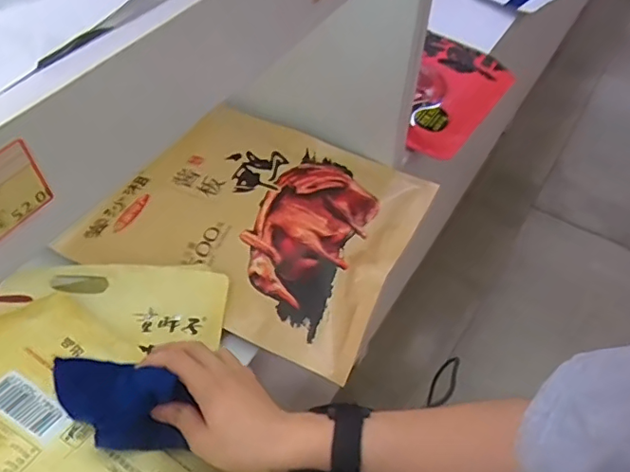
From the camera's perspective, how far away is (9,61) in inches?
9.55

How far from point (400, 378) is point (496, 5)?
95.0 centimetres

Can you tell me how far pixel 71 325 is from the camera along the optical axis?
548 millimetres

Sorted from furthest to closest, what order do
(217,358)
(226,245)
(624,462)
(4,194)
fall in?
(226,245) > (217,358) > (624,462) > (4,194)

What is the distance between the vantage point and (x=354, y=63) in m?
0.679

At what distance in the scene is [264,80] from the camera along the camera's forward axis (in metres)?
0.814

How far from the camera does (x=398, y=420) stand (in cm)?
45.0

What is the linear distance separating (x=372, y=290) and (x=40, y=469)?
36.2cm

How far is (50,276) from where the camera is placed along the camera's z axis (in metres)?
0.599

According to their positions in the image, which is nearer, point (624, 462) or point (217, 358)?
point (624, 462)

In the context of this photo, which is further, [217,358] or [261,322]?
[261,322]

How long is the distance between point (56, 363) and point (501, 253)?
50.17 inches

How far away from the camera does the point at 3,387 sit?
0.477 m

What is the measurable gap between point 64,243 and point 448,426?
1.615 feet

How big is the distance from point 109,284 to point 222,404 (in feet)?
0.717

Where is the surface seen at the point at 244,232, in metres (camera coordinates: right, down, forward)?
(-0.084, -0.004, 0.655)

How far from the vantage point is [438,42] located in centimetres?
101.1

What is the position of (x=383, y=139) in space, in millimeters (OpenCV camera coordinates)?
(96, -134, 755)

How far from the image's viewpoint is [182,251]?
0.655m

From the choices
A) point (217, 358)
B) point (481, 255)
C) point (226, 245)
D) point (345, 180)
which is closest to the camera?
point (217, 358)

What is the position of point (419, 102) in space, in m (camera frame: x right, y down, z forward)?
(0.170, -0.216, 0.876)

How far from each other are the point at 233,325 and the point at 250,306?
0.029 meters
